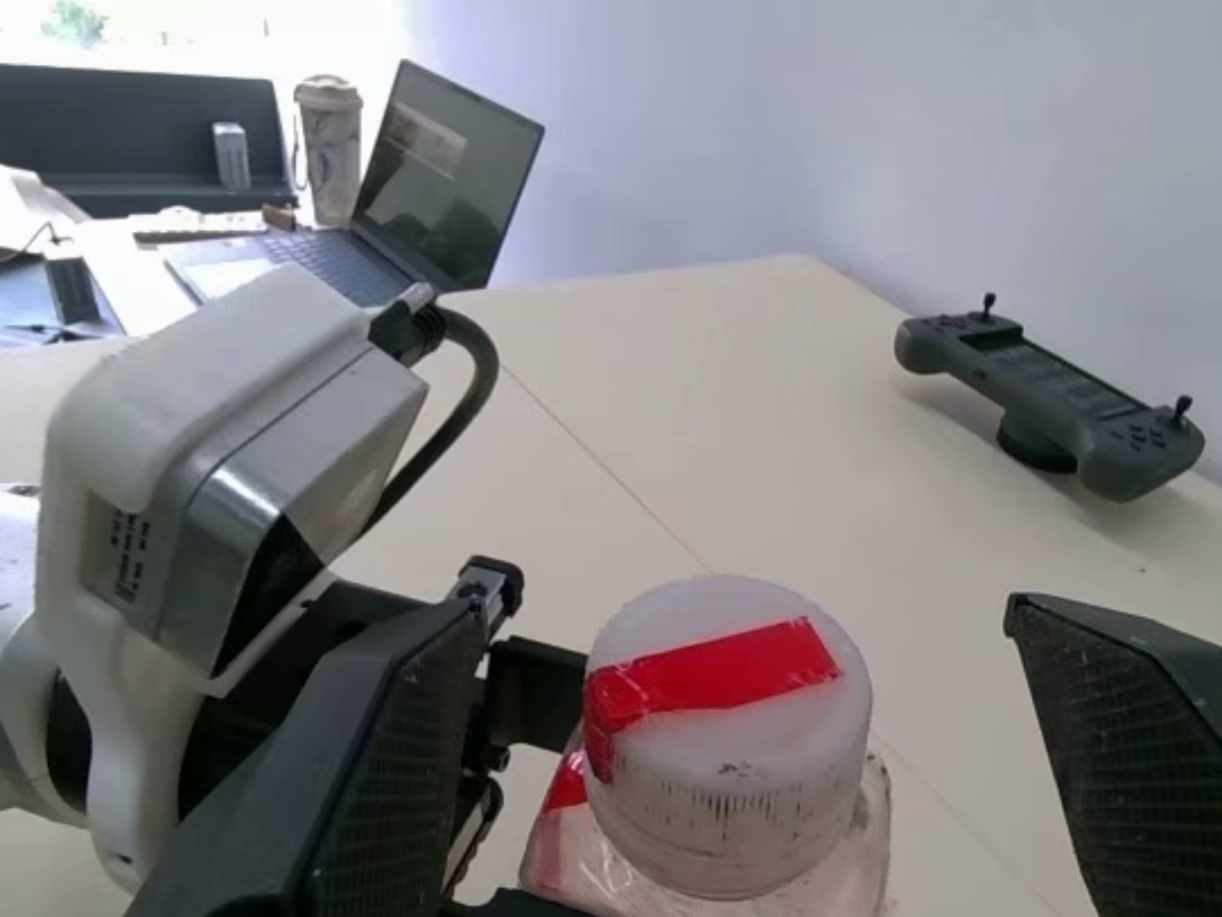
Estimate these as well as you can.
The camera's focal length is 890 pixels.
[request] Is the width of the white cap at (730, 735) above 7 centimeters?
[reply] no
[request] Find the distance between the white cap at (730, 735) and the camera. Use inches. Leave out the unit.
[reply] 4.2
